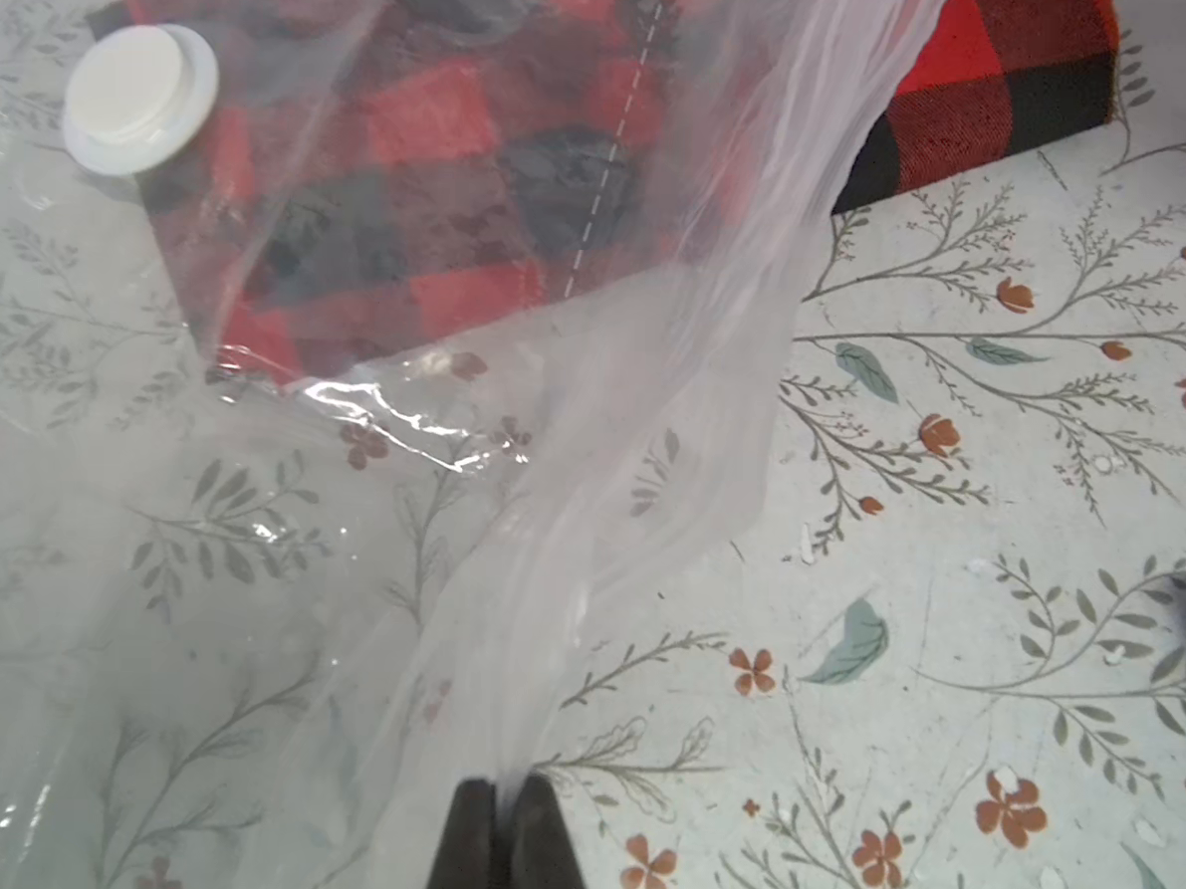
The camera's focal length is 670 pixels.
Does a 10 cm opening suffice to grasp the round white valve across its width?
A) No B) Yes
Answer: B
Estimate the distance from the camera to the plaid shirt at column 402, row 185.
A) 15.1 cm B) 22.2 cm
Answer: B
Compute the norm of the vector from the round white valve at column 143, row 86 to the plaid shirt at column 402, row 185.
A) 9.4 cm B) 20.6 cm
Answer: A
